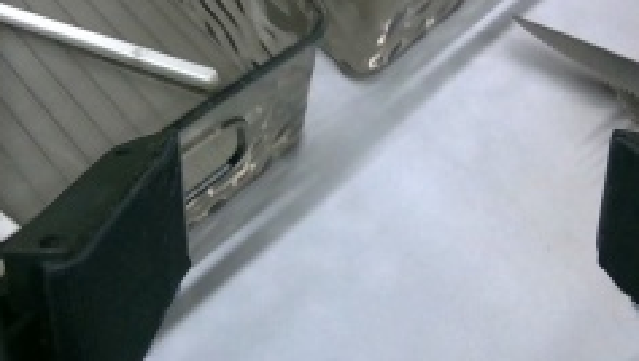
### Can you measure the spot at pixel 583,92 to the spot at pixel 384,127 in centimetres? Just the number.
9.5

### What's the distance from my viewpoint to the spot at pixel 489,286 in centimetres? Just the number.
21.8

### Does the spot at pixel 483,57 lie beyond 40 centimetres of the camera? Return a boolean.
false

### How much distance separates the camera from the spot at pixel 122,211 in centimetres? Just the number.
7.5

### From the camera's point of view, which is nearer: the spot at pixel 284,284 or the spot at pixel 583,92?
spot at pixel 284,284

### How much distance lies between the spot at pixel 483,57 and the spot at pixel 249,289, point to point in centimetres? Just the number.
14.3

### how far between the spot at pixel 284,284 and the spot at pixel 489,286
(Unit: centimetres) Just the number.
7.5

